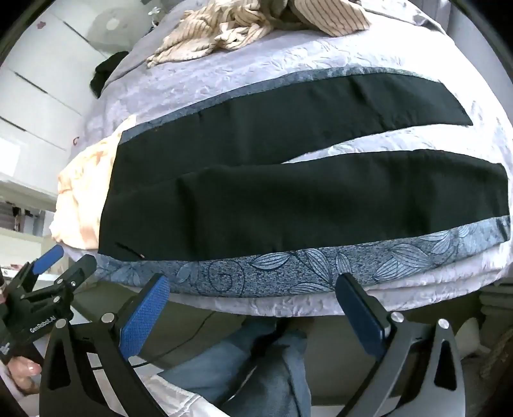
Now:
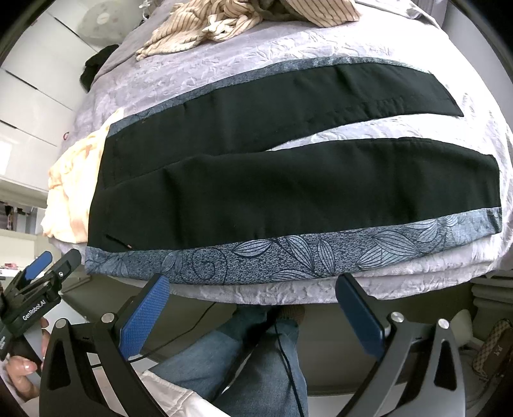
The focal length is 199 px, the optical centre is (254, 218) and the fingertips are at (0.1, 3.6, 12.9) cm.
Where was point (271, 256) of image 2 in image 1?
[290, 269]
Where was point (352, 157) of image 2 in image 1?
[368, 170]
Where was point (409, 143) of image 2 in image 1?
[424, 155]
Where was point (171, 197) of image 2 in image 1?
[185, 208]
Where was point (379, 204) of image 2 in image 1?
[393, 217]
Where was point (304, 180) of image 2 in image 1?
[320, 193]
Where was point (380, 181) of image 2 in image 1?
[394, 194]
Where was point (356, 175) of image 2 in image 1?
[371, 188]
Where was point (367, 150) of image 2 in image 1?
[382, 163]
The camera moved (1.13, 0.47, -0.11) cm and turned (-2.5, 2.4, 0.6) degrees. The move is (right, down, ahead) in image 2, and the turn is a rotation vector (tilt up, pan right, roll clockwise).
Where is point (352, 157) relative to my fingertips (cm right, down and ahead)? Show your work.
Match in image 1: (368, 170)
Lens distortion: too large to triangulate
Depth by eye ≈ 21.8 cm
Right of the camera ≈ 12.3 cm
Down from the camera ≈ -7.6 cm
Offset = (right, down, depth) - fingertips = (12.3, -7.6, 21.8) - (0.1, 3.6, 12.9) = (12.2, -11.2, 8.9) cm
Would the fingertips close on that exact spot? no
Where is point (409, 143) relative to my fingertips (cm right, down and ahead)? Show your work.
Match in image 1: (424, 155)
Lens distortion: too large to triangulate
Depth by eye ≈ 19.0 cm
Right of the camera ≈ 20.9 cm
Down from the camera ≈ -10.1 cm
Offset = (right, down, depth) - fingertips = (20.9, -10.1, 19.0) - (0.1, 3.6, 12.9) = (20.8, -13.7, 6.1) cm
Would the fingertips close on that exact spot? no
